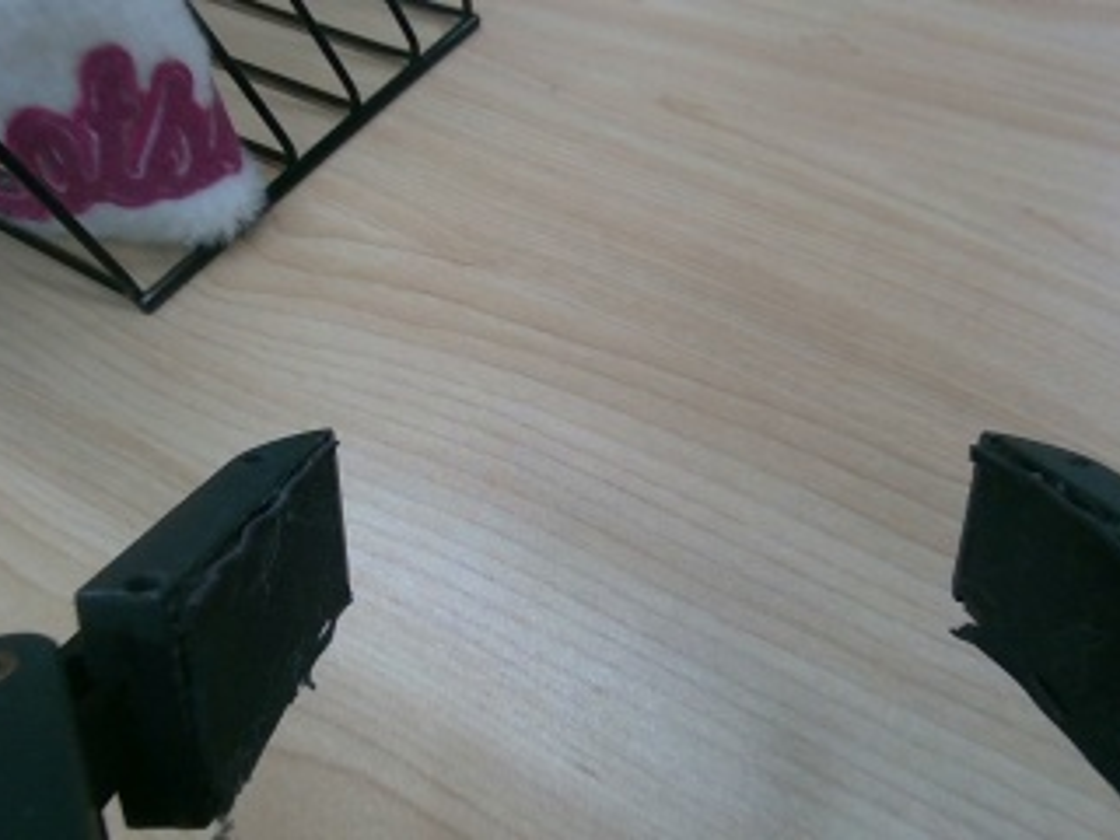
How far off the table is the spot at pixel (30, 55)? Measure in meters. roughly 0.059 m
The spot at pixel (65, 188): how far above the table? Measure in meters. roughly 0.026 m
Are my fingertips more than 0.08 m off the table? no
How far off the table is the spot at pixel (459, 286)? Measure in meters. roughly 0.000 m
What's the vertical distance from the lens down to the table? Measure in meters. roughly 0.156 m
